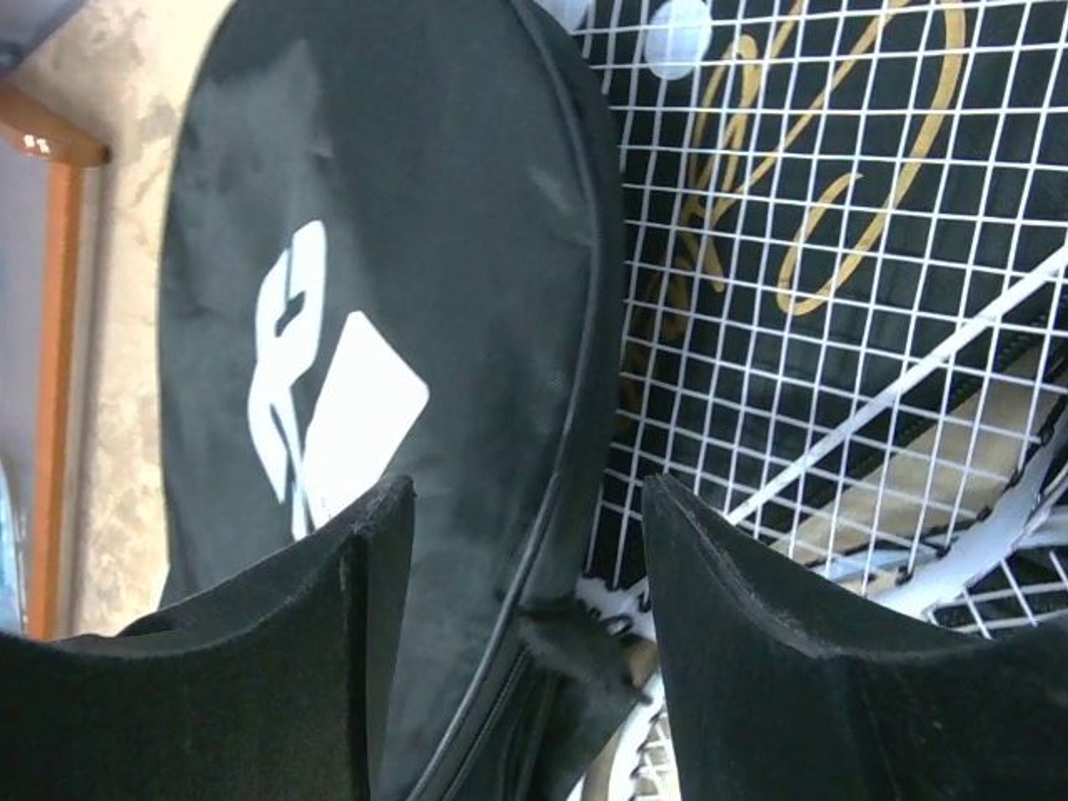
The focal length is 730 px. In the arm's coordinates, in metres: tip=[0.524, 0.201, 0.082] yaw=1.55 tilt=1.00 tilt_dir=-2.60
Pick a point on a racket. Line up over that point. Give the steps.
Racket: at (921, 167)
Where the gripper would land: (561, 478)
Gap right in the picture: about 0.060 m
Gap up in the picture: about 0.064 m
Picture right, in the arm's axes = (cos(yaw), sin(yaw)) = (cos(1.55), sin(1.55)) = (0.021, 1.000)
Picture up, in the arm's axes = (-sin(yaw), cos(yaw)) = (-1.000, 0.021)
Move = gap right * picture right + gap up * picture up = 0.060 * (0.021, 1.000) + 0.064 * (-1.000, 0.021) = (-0.063, 0.061) m
New position = tip + move = (0.524, 0.201) + (-0.063, 0.061) = (0.461, 0.262) m
Distance to move = sqrt((-0.063)^2 + 0.061^2) = 0.088 m
Lined up before moving (within 0.02 m)? 0.088 >= 0.02, so no
